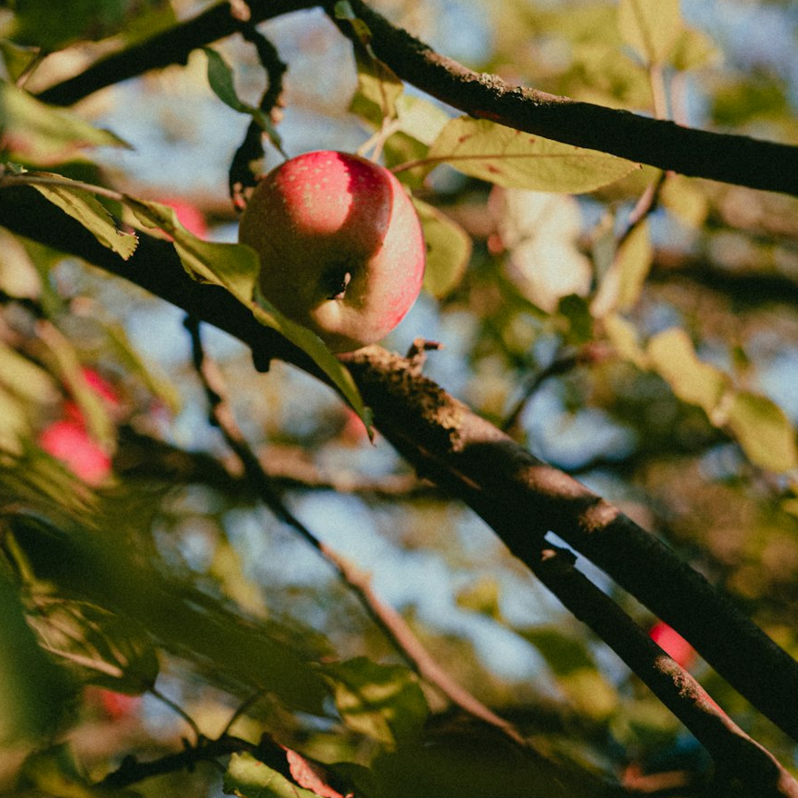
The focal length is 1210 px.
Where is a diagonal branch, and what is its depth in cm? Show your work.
Location: (338, 563)
Opposite edges: (188, 321), (538, 760)
Size in pixels = sqrt((538 - 188)^2 + (760 - 321)^2) = 561 px
Physical size ≈ 22.4 cm
Distance = focal length * physical size / size in pixels = 1210 * 22.4 / 561 = 48.3 cm
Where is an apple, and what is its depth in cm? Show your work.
Location: (335, 246)
Opposite edges: (290, 160), (385, 335)
Size in pixels = sqrt((385 - 290)^2 + (335 - 160)^2) = 199 px
Physical size ≈ 6.4 cm
Distance = focal length * physical size / size in pixels = 1210 * 6.4 / 199 = 38.9 cm
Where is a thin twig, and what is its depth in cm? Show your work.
Location: (254, 129)
Opposite edges: (239, 209), (270, 41)
Size in pixels = sqrt((270 - 239)^2 + (209 - 41)^2) = 171 px
Physical size ≈ 6.2 cm
Distance = focal length * physical size / size in pixels = 1210 * 6.2 / 171 = 43.9 cm
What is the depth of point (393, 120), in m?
0.42
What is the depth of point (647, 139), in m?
0.30
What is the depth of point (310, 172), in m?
0.39
